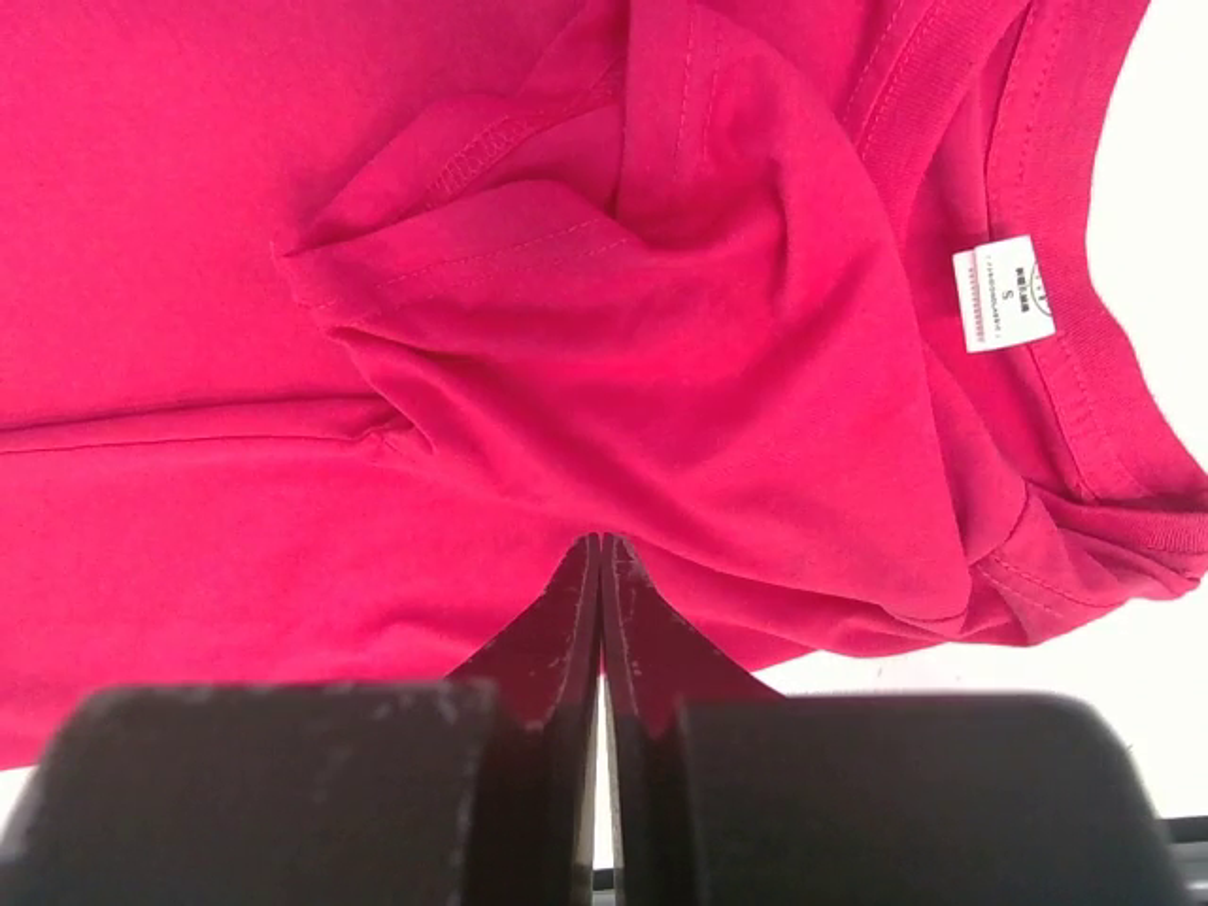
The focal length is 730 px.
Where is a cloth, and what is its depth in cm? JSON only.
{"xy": [397, 297], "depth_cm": 19.9}
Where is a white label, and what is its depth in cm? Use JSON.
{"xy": [1005, 302], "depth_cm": 20.0}
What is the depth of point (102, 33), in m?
0.185
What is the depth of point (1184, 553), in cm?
22.5
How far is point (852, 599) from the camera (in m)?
0.246
